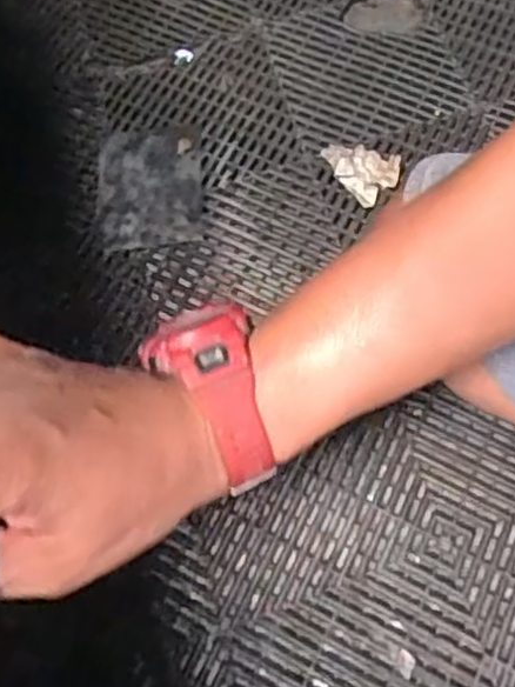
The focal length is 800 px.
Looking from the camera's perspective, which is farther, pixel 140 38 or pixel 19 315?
pixel 140 38

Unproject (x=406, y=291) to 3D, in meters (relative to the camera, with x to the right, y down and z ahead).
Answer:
(0.065, -0.023, 0.347)

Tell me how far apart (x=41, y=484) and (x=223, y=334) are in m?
0.097

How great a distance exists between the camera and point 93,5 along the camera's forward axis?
3.144ft

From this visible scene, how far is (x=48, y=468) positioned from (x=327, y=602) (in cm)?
47.3

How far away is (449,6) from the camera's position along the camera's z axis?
0.892 meters

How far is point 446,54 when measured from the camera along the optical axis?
0.874m

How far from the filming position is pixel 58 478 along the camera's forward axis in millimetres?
323

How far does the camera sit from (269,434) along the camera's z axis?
37.0 cm

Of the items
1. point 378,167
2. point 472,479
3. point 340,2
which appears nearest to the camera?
point 472,479

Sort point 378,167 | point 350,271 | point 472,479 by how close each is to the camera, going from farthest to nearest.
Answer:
point 378,167
point 472,479
point 350,271

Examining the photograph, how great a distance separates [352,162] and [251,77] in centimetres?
17.7

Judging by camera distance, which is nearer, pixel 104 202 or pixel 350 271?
pixel 350 271

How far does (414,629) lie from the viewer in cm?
72.0

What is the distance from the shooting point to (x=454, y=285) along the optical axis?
342 mm

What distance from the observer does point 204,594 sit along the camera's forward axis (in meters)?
0.761

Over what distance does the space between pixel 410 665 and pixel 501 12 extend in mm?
693

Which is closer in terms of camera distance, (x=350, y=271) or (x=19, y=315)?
(x=350, y=271)

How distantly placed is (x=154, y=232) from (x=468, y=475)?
396 millimetres

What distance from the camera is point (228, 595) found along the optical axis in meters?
0.758

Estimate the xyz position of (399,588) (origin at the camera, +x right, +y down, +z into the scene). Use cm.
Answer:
(12.5, 20.3, 73.0)

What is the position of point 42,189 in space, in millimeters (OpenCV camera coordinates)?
(-225, -165, 865)

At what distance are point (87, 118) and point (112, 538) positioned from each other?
0.667 m
